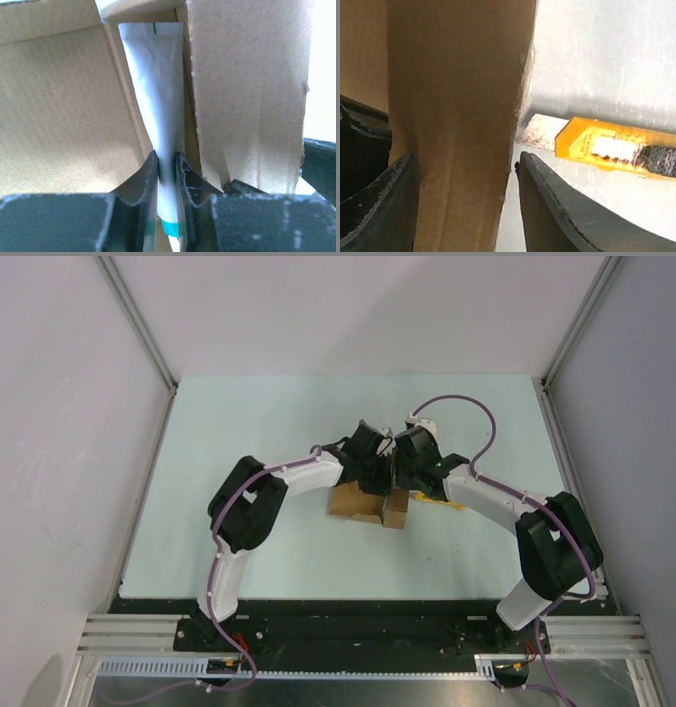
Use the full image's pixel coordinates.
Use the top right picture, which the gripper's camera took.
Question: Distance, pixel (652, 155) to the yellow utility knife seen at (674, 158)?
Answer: 0.010 m

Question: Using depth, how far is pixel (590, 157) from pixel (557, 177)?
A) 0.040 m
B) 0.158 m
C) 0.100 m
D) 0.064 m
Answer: C)

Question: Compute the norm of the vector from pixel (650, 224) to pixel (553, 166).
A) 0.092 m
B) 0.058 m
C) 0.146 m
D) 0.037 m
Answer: B)

